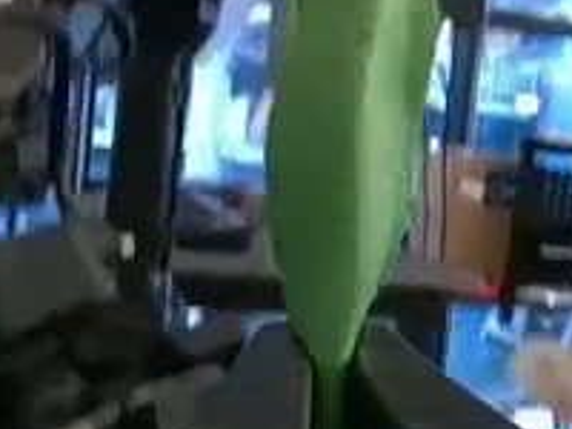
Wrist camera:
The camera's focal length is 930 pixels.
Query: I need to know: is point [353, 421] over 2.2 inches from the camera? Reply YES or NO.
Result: YES
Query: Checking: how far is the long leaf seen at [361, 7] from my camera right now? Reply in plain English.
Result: Around 3.8 inches.
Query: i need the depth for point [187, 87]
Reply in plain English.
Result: 23.8 inches from the camera.
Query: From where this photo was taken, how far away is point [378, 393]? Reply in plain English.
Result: Roughly 3.4 inches from the viewpoint.
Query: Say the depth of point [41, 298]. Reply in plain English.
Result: I'd say 11.4 inches.
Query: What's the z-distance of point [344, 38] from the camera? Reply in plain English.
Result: 3.8 inches from the camera.
